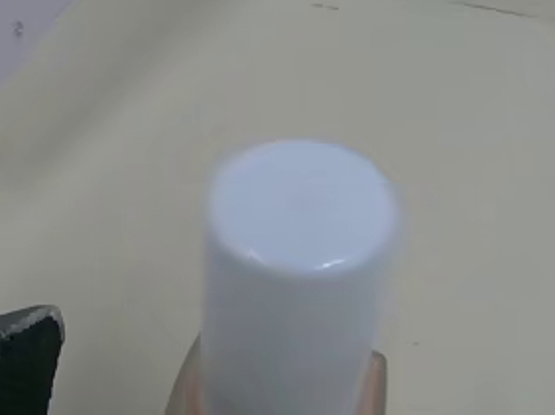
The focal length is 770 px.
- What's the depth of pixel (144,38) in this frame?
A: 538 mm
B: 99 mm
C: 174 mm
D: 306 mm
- D
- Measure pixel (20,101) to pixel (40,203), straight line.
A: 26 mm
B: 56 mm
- B
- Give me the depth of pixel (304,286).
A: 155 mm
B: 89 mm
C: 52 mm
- B
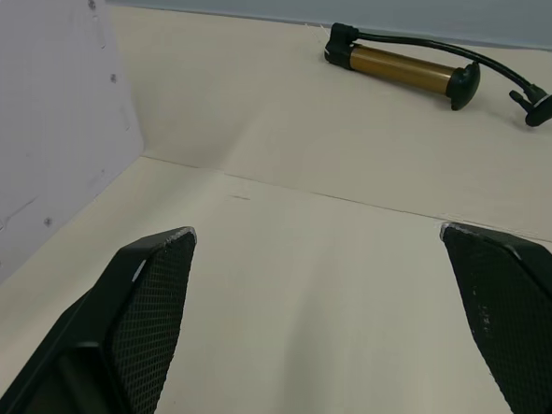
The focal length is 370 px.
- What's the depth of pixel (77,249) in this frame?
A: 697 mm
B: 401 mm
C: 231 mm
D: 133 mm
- C
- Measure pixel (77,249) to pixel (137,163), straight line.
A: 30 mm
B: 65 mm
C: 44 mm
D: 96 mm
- D
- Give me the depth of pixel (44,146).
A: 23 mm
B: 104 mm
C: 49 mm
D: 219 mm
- D
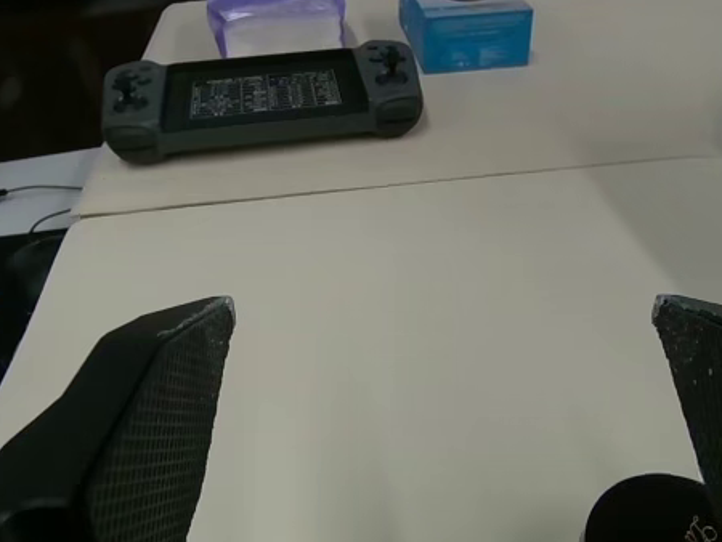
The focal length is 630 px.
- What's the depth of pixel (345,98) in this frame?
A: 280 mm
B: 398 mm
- B
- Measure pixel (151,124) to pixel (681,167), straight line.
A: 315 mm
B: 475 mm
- A
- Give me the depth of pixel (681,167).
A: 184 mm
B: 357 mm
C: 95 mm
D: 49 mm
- B
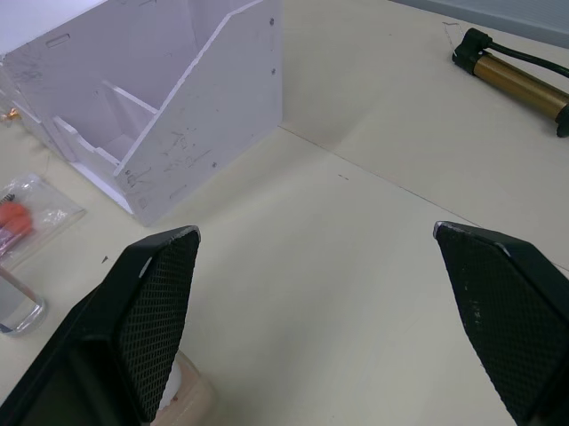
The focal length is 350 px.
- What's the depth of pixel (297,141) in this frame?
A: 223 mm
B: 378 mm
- B
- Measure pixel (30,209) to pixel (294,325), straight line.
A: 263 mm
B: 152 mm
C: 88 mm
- A
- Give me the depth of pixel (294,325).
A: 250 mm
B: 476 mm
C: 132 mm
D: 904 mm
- A
